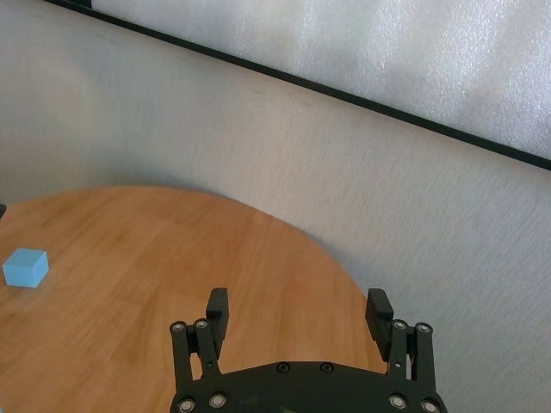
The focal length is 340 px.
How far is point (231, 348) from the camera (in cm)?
37.6
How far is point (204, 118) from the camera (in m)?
0.596
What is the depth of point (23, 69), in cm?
72.7
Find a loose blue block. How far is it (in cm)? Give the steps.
Pixel: (26, 268)
Edge pixels: (24, 288), (27, 248)
Span in pixels = √((27 - 24)² + (288 - 248)²) = 40 px
Real span ≈ 4.4 cm
Distance from the camera = focal length · real span / span in pixels = 340 · 4.4 / 40 = 37.4 cm
